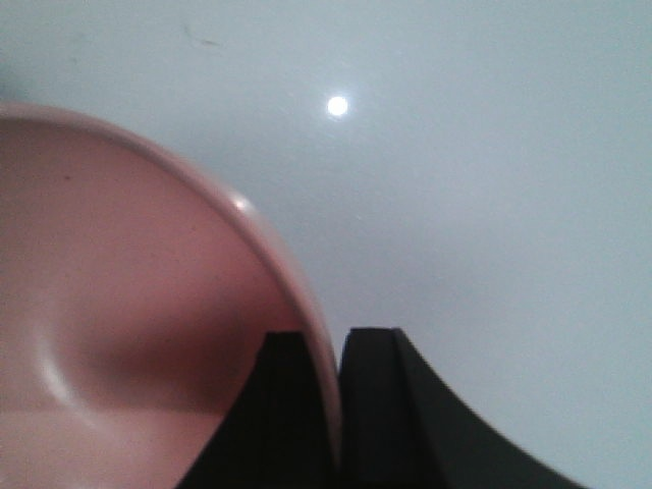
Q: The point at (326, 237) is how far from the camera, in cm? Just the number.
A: 28.6
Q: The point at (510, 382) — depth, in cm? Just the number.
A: 25.4
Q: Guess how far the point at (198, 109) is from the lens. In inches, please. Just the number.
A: 12.6
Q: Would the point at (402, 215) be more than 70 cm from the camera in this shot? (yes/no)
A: No.
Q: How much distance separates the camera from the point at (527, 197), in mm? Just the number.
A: 281
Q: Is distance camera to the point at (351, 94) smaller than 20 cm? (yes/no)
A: No.
